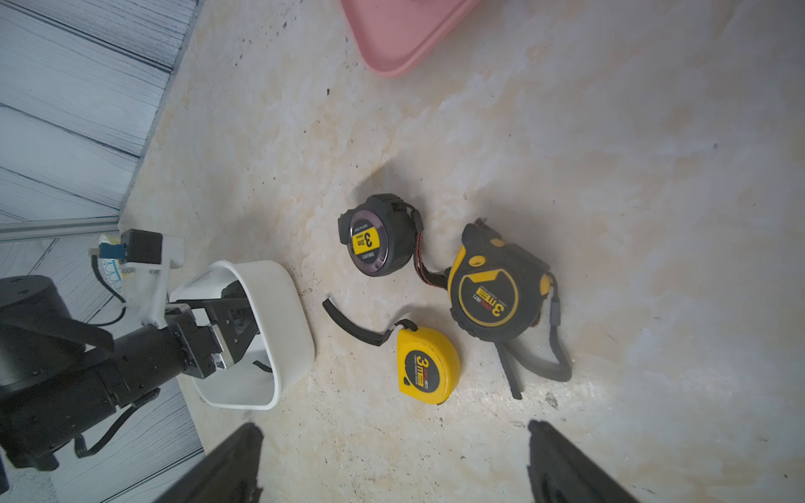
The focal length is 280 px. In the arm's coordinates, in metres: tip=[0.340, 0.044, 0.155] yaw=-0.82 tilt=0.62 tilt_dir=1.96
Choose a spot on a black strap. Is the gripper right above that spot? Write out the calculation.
Black strap: at (373, 338)
Where the gripper would land: (493, 314)
Offset right in the picture ≈ -0.124 m
Offset up in the picture ≈ -0.065 m
Picture right, in the arm's axes = (cos(yaw), sin(yaw)) = (cos(-0.82), sin(-0.82)) = (0.682, -0.731)
Picture up, in the arm's axes = (-sin(yaw), cos(yaw)) = (0.731, 0.682)
Move = offset right × picture right + offset up × picture up = -0.124 × (0.682, -0.731) + (-0.065) × (0.731, 0.682) = (-0.132, 0.046) m
Target = tip + move = (0.340, 0.044) + (-0.132, 0.046) = (0.208, 0.090) m
Distance to move = √((-0.132)² + 0.046²) = 0.140 m
Lined up (within 0.02 m)? 0.140 ≥ 0.02, so no
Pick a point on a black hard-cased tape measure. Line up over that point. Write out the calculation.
Black hard-cased tape measure: at (375, 227)
Where the gripper would land: (493, 314)
Offset right in the picture ≈ -0.091 m
Offset up in the picture ≈ 0.046 m
Picture right, in the arm's axes = (cos(yaw), sin(yaw)) = (cos(-0.82), sin(-0.82)) = (0.682, -0.731)
Picture up, in the arm's axes = (-sin(yaw), cos(yaw)) = (0.731, 0.682)
Move = offset right × picture right + offset up × picture up = -0.091 × (0.682, -0.731) + 0.046 × (0.731, 0.682) = (-0.028, 0.098) m
Target = tip + move = (0.340, 0.044) + (-0.028, 0.098) = (0.312, 0.142) m
Distance to move = √((-0.028)² + 0.098²) = 0.102 m
Lined up before the move (within 0.02 m)? 0.102 ≥ 0.02, so no
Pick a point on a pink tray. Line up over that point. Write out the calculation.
Pink tray: at (398, 28)
Where the gripper would land: (493, 314)
Offset right in the picture ≈ -0.095 m
Offset up in the picture ≈ 0.182 m
Picture right, in the arm's axes = (cos(yaw), sin(yaw)) = (cos(-0.82), sin(-0.82)) = (0.682, -0.731)
Picture up, in the arm's axes = (-sin(yaw), cos(yaw)) = (0.731, 0.682)
Move = offset right × picture right + offset up × picture up = -0.095 × (0.682, -0.731) + 0.182 × (0.731, 0.682) = (0.068, 0.194) m
Target = tip + move = (0.340, 0.044) + (0.068, 0.194) = (0.408, 0.238) m
Distance to move = √(0.068² + 0.194²) = 0.206 m
Lined up before the move (within 0.02 m)? 0.206 ≥ 0.02, so no
